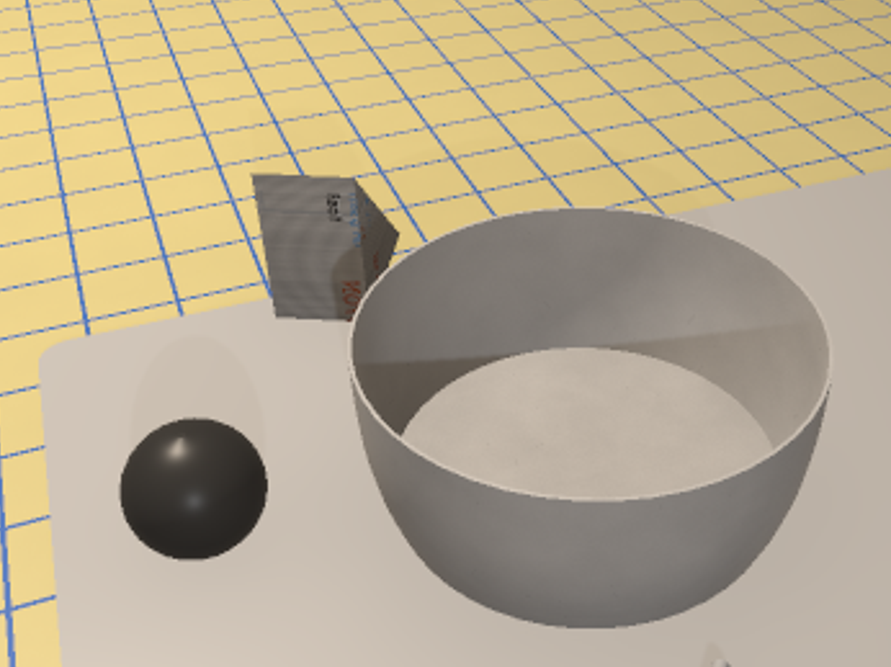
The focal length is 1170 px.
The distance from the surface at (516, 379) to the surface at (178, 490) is 15.1 cm.
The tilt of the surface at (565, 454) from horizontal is 0 deg.
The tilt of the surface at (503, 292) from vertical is 7 deg.
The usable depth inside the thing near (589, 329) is 6.4 cm.
